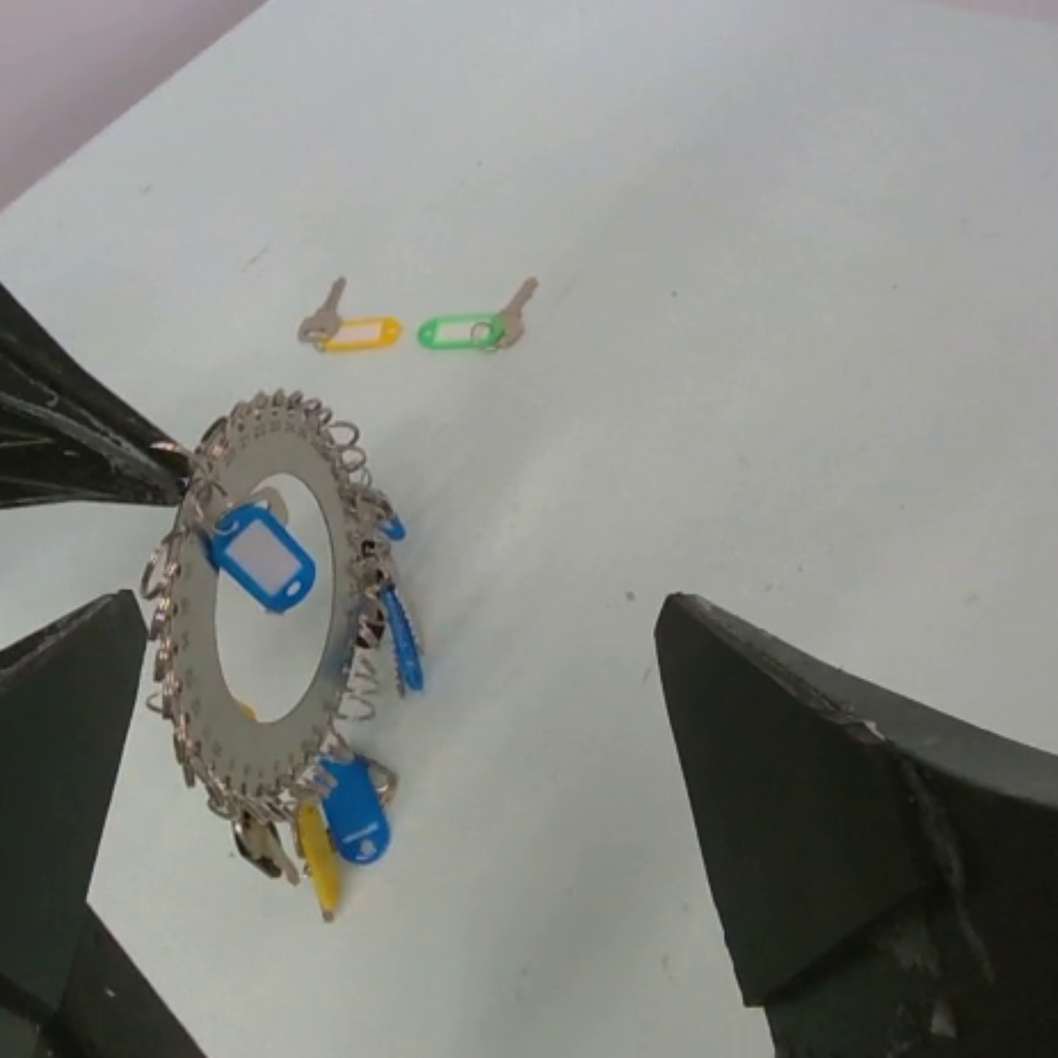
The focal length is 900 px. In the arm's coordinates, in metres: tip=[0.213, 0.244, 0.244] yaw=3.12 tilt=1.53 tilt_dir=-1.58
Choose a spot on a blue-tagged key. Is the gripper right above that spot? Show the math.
Blue-tagged key: pixel (250, 544)
Spot straight below the gripper: (564, 918)
Offset right in the picture ≈ -0.071 m
Offset up in the picture ≈ 0.081 m
Picture right, in the arm's axes = (cos(yaw), sin(yaw)) = (cos(3.12), sin(3.12)) = (-1.000, 0.022)
Picture up, in the arm's axes = (-sin(yaw), cos(yaw)) = (-0.022, -1.000)
Move = offset right × picture right + offset up × picture up = -0.071 × (-1.000, 0.022) + 0.081 × (-0.022, -1.000) = (0.069, -0.083) m
Goal = tip + move = (0.213, 0.244) + (0.069, -0.083) = (0.282, 0.161) m
Distance to move = √(0.069² + (-0.083)²) = 0.108 m
Lined up (within 0.02 m)? 0.108 ≥ 0.02, so no
